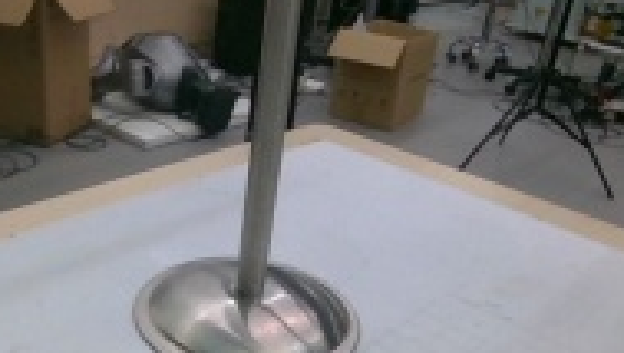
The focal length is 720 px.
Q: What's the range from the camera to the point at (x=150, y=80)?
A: Approximately 2.65 metres.
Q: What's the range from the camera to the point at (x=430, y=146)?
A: Approximately 2.90 metres.
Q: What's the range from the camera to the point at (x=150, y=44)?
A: Approximately 2.70 metres.
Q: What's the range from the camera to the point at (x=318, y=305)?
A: Approximately 0.49 metres.
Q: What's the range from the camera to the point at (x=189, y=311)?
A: Approximately 0.45 metres.
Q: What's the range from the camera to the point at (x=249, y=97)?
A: Approximately 2.85 metres.
